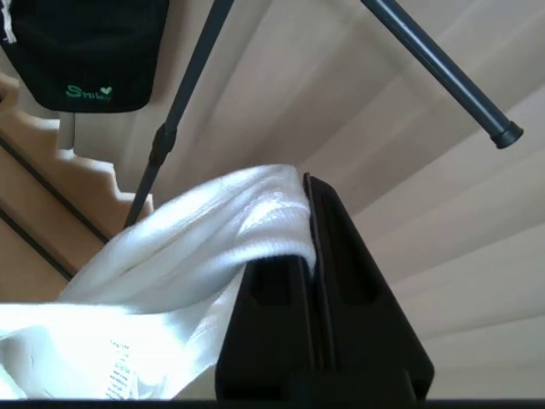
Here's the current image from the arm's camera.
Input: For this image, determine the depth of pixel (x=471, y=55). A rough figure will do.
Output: About 21 inches
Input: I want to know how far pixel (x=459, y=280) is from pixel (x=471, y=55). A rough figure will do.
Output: About 18 inches
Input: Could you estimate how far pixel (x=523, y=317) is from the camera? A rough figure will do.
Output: About 29 inches
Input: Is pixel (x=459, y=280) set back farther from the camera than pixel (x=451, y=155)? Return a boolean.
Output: True
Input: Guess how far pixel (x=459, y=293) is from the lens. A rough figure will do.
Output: About 32 inches
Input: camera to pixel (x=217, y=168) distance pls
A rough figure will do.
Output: About 40 inches
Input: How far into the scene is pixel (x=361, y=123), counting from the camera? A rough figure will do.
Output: About 27 inches
